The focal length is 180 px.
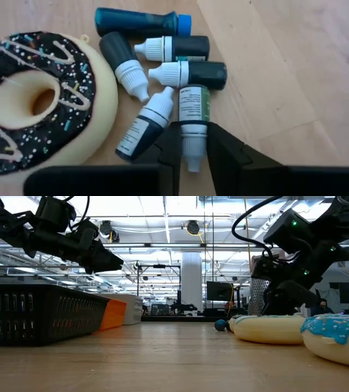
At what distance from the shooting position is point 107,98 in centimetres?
9.9

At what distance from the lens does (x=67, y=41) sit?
0.321 feet

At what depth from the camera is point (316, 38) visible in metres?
0.147

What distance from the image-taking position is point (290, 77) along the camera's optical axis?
5.23 inches

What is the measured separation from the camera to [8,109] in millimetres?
85

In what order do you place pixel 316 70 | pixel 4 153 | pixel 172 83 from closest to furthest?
pixel 4 153, pixel 172 83, pixel 316 70

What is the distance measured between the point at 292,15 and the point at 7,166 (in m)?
0.220

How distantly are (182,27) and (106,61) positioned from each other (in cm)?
5.6

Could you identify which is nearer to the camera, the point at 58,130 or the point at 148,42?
the point at 58,130

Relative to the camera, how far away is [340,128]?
4.79 inches

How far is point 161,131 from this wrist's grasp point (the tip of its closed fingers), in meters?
0.020

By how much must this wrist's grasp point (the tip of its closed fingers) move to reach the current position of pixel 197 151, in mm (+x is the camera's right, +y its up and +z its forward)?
(1, -10, -15)

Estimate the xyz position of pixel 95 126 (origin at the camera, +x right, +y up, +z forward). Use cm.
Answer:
(-4.1, -1.5, 9.1)

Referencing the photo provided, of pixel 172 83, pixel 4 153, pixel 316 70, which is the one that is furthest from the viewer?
pixel 316 70

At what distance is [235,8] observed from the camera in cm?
15.3

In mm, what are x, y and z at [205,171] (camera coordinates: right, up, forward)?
(18, -44, 106)

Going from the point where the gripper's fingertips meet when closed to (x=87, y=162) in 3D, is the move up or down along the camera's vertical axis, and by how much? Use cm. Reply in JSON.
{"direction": "down", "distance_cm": 1.9}

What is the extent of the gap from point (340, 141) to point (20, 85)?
0.652 feet

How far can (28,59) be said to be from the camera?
3.67 inches

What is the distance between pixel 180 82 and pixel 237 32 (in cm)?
7.3

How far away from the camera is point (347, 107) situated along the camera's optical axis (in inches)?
5.02

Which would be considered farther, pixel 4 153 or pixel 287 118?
pixel 287 118

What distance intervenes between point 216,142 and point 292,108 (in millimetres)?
81

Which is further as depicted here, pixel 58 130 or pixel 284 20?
pixel 284 20

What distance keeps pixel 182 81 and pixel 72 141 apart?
0.223 ft

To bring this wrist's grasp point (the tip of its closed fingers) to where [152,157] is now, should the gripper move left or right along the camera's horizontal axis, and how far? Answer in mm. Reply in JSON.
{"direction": "left", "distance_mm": 19}

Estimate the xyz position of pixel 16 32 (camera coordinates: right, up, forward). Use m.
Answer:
(-0.120, 0.050, 0.131)
